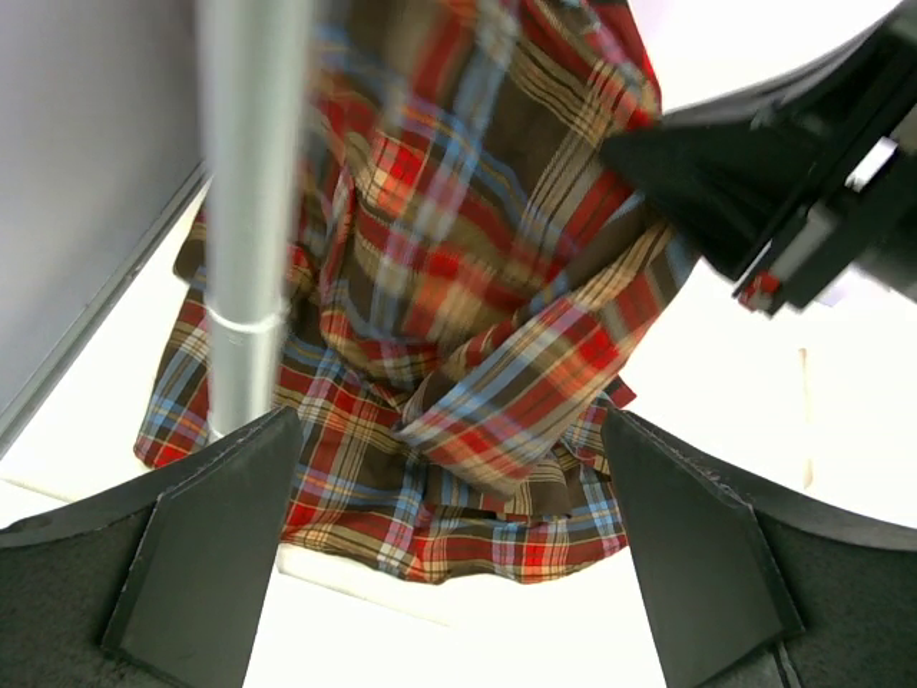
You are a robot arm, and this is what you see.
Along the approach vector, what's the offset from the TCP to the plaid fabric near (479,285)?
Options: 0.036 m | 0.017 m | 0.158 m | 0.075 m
0.158 m
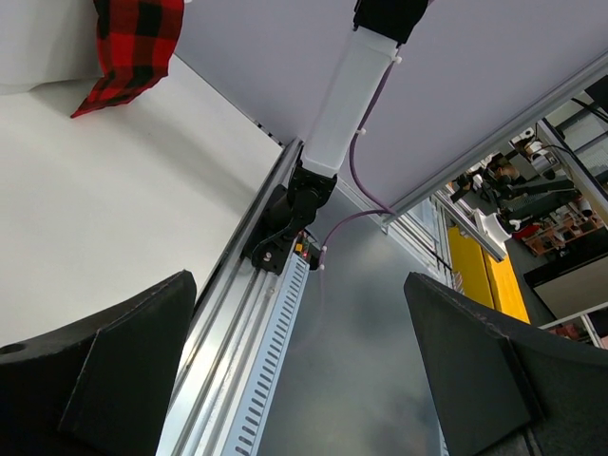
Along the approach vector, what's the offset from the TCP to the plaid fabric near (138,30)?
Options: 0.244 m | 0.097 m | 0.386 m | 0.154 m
0.386 m
